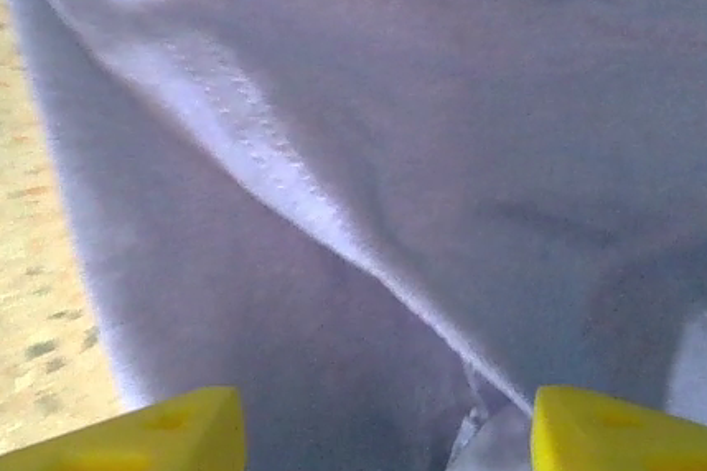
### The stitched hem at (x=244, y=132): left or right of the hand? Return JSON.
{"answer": "left"}

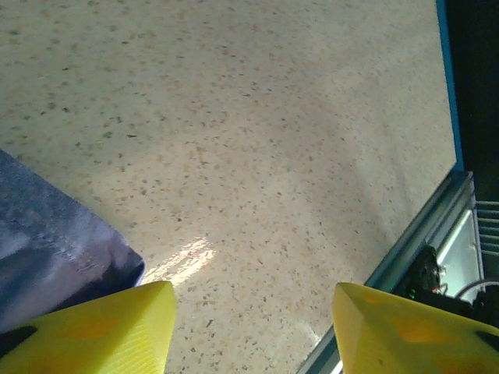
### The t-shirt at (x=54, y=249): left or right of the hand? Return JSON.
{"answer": "left"}

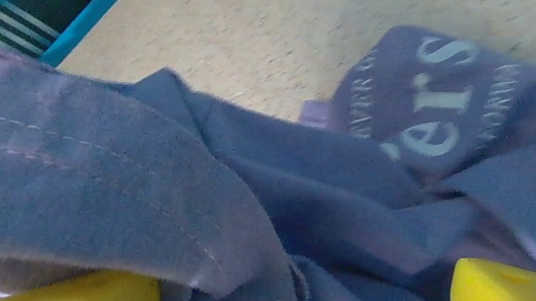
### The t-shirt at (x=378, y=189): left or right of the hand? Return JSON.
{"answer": "right"}

